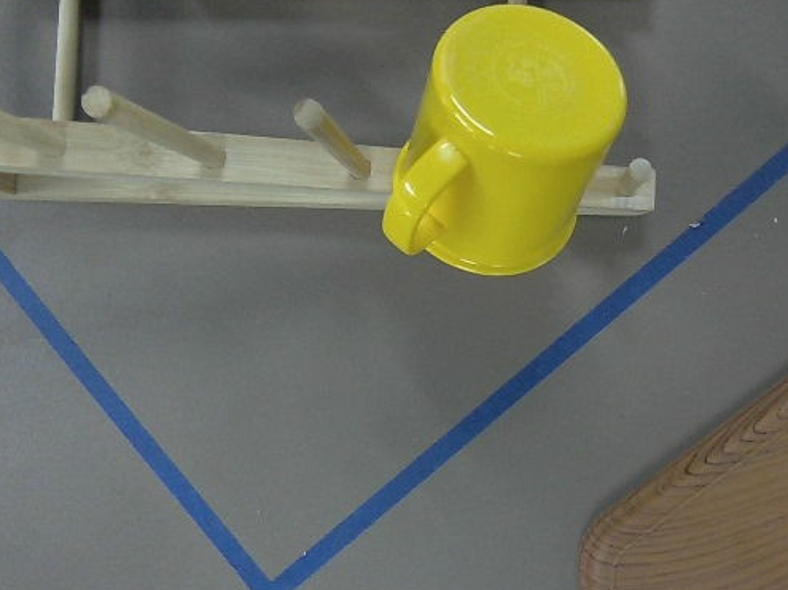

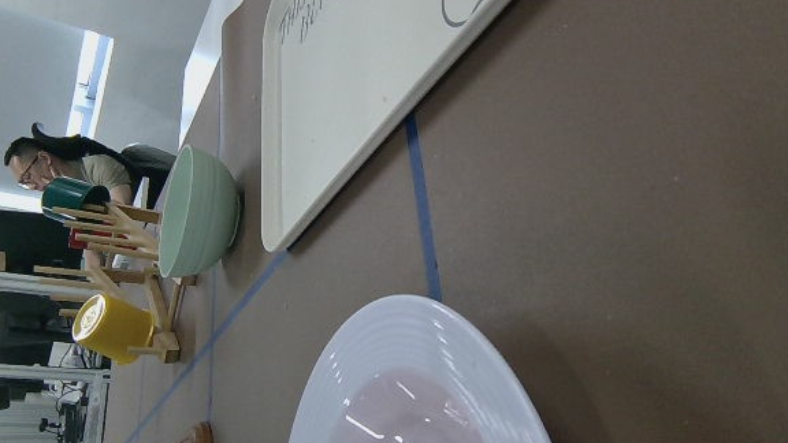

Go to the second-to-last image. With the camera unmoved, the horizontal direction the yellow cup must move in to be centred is left.
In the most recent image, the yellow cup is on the left.
